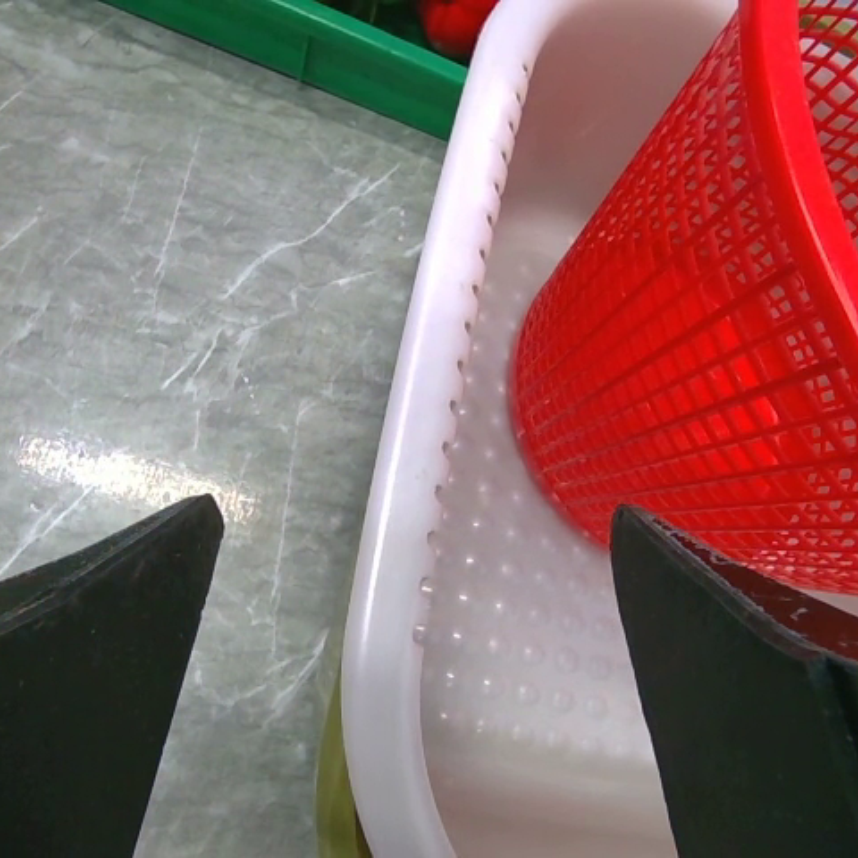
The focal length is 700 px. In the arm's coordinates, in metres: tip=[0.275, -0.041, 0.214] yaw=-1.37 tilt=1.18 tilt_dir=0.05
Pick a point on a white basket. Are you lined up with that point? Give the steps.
White basket: pixel (406, 465)
Where the gripper would land, going straight down: (382, 531)
Error right in the picture ≈ 0.006 m
Error up in the picture ≈ 0.017 m
Picture right, in the arm's axes = (cos(yaw), sin(yaw)) = (cos(-1.37), sin(-1.37)) = (0.199, -0.980)
Picture up, in the arm's axes = (-sin(yaw), cos(yaw)) = (0.980, 0.199)
Move = error right · picture right + error up · picture up = 0.006 · (0.199, -0.980) + 0.017 · (0.980, 0.199) = (0.018, -0.002) m
New position = tip + move = (0.275, -0.041) + (0.018, -0.002) = (0.293, -0.043) m
Length of the move = √(0.018² + (-0.002)²) = 0.018 m
Lined up (within 0.02 m)? 0.018 < 0.02, so yes
